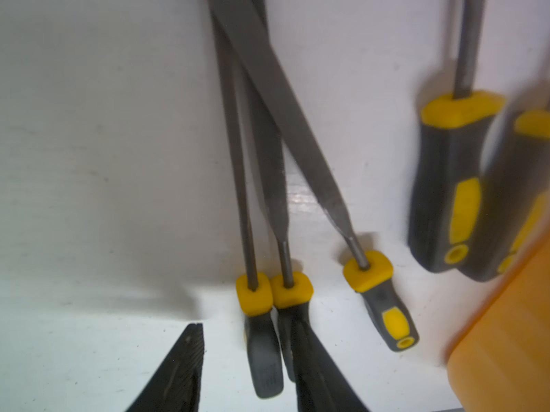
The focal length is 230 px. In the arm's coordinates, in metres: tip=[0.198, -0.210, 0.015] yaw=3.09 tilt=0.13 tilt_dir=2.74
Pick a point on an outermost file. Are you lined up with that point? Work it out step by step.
Outermost file: at (246, 232)
Spot straight below the gripper: (248, 333)
Gap right in the picture ≈ 0.001 m
Gap up in the picture ≈ 0.044 m
Picture right, in the arm's axes = (cos(yaw), sin(yaw)) = (cos(3.09), sin(3.09)) = (-0.999, 0.052)
Picture up, in the arm's axes = (-sin(yaw), cos(yaw)) = (-0.052, -0.999)
Move = gap right * picture right + gap up * picture up = 0.001 * (-0.999, 0.052) + 0.044 * (-0.052, -0.999) = (-0.003, -0.044) m
Target = tip + move = (0.198, -0.210) + (-0.003, -0.044) = (0.195, -0.254) m
Distance to move = sqrt((-0.003)^2 + (-0.044)^2) = 0.044 m
Lined up (within 0.02 m)? 0.044 >= 0.02, so no
